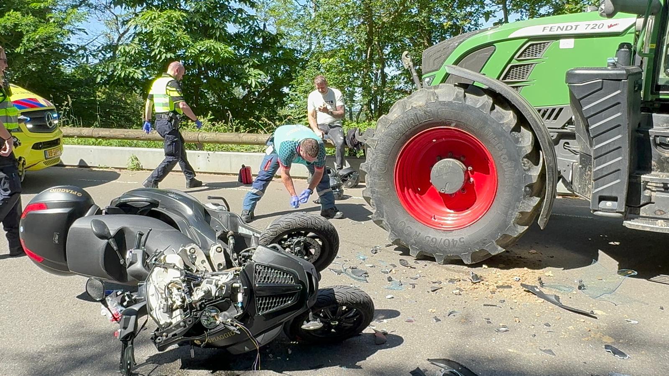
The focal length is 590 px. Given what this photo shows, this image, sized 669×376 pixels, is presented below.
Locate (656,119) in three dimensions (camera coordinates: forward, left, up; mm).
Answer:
(4754, -2613, 558)

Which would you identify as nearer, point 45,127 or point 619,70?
point 619,70

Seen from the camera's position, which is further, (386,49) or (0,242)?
(386,49)

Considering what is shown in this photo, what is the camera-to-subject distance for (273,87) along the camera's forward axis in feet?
53.1

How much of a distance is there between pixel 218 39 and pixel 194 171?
637cm

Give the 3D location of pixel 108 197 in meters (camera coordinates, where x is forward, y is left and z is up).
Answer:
(8.48, 3.28, -0.14)

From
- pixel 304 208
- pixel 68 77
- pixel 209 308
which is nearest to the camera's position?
pixel 209 308

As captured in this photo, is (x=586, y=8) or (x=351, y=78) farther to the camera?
(x=351, y=78)

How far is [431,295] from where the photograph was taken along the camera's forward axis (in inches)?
184

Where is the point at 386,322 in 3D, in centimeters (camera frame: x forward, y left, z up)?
(412, -37, -95)

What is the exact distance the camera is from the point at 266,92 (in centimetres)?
1620

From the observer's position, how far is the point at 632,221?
15.0 ft

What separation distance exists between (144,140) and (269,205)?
444 cm

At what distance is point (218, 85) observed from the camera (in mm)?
15609

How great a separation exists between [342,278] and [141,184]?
563 centimetres

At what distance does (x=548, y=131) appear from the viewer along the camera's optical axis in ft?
17.4

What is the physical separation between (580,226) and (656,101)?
2062mm

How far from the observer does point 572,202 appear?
804 centimetres

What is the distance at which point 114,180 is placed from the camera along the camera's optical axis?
9.96 metres

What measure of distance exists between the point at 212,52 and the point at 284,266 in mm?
12297

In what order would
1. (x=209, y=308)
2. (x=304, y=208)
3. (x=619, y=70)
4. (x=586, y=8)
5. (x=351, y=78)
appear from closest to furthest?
(x=209, y=308)
(x=619, y=70)
(x=586, y=8)
(x=304, y=208)
(x=351, y=78)

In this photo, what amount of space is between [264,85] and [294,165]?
6466 mm

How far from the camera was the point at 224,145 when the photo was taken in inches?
459
